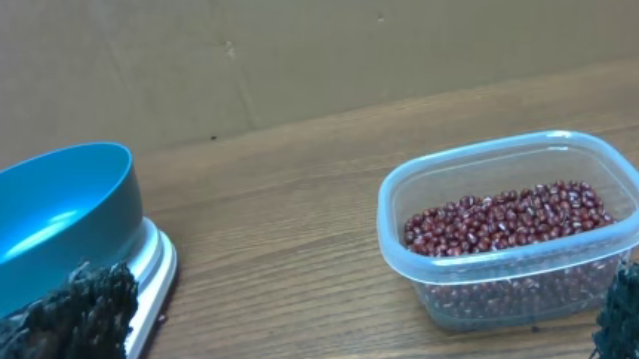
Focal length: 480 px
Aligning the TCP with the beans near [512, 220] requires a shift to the right.
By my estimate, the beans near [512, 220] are 31.4cm from the camera.
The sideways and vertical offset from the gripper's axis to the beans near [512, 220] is 8.9cm to the right and 12.1cm down.
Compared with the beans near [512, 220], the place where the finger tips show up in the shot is lower.
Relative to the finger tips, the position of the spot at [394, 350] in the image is lower.
